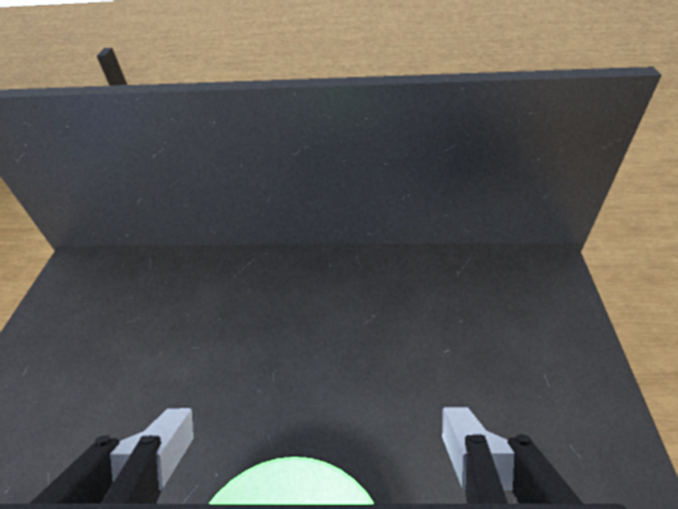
The distance from the camera to point 550,224 is 61.8cm.
The distance from the camera to point 529,206 comes out to 59.7cm.
A string stretched from point 415,324 to point 277,399 would measure 18.6cm.
Relative to the camera, point 624,280 sits at a depth of 162.9cm.
